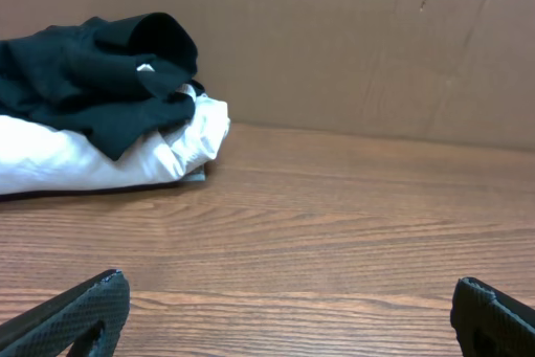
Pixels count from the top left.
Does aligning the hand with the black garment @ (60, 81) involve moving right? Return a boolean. false
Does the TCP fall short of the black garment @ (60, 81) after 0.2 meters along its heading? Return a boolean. true
